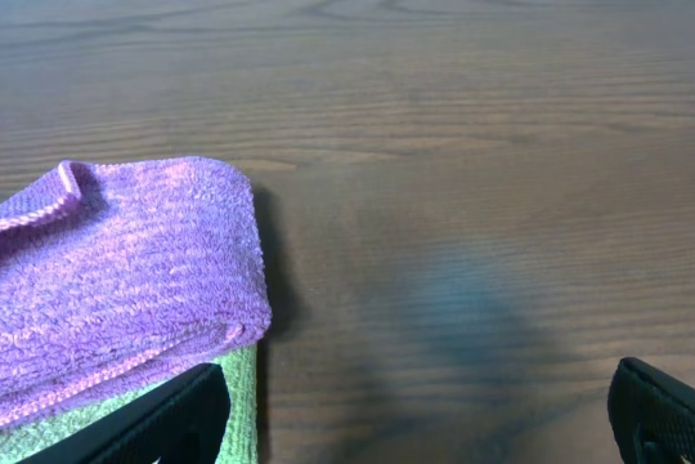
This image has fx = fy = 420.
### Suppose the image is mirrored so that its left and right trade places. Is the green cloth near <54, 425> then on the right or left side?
right

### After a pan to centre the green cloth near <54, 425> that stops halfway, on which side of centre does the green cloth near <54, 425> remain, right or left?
left

